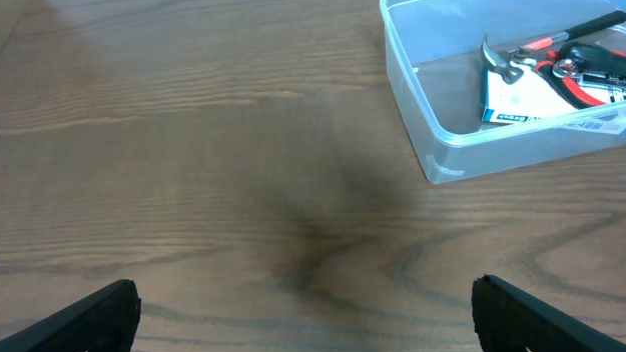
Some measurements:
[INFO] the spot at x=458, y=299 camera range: 27.0 cm
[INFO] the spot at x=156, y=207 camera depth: 35.7 cm
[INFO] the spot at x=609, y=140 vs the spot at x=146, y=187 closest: the spot at x=609, y=140
